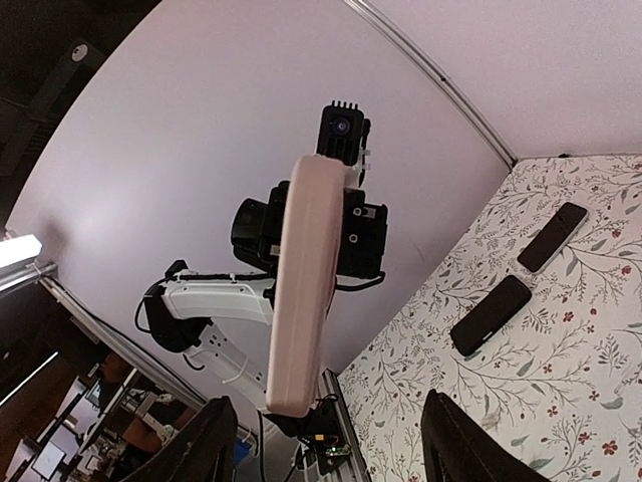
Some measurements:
How much farther off is the point at column 168, row 15 than the point at column 572, row 181? Answer in centimetres. 11.0
I'd like the distance from the camera to the point at column 30, row 315. Answer in centimetres. 70.1
How much distance separates the camera from the point at column 137, row 232? Answer in centimetres. 71.3
What distance is there between the point at column 310, row 465 and the point at column 572, row 181? Answer in centimetres. 75.6
So how far away from us is the point at column 46, row 400 in this picture? Answer in centimetres. 312.1
What's the range from the camera to the point at column 312, row 137? Answer in centimetres. 74.1
How far back from the lens is the point at column 310, row 465? Answer in centimetres. 58.3
